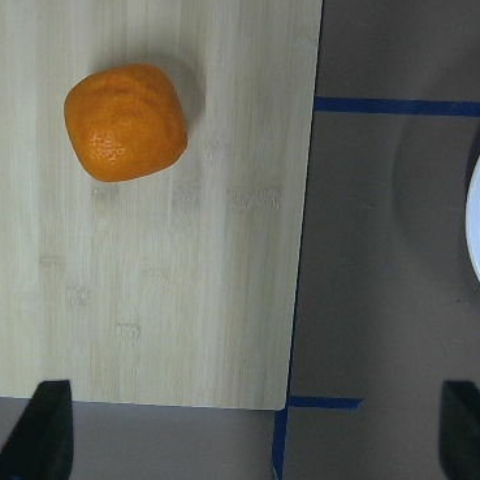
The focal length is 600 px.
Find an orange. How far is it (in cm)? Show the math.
Pixel: (121, 111)
Endpoints: (69, 139), (180, 106)
Apparent span = √((180 - 69)² + (139 - 106)²) = 116 px
Physical span ≈ 6.9 cm
Depth = focal length × physical span / apparent span = 600 × 6.9 / 116 = 35.7 cm
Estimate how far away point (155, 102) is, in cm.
35.1
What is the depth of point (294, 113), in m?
0.413
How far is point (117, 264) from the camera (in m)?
0.442
